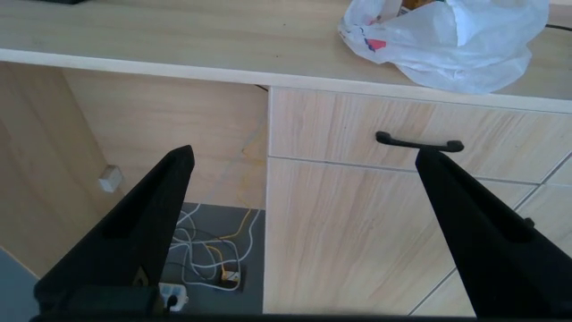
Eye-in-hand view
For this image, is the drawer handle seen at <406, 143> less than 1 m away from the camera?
yes
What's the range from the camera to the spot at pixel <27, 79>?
Roughly 0.830 m.
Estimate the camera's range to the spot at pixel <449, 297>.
I'd say 0.807 m.
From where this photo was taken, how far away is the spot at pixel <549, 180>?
Roughly 0.489 m.
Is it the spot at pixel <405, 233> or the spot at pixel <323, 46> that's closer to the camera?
Going with the spot at pixel <323, 46>.
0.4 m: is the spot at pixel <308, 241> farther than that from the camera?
yes
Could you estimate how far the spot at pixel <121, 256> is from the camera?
Estimated at 0.077 m.
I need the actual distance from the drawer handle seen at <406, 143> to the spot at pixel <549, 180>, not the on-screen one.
0.265 m
